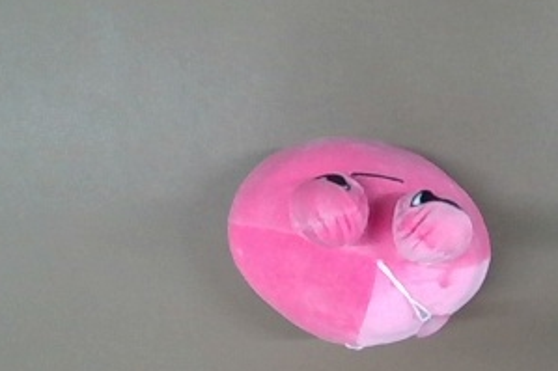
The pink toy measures 0.170 metres across.
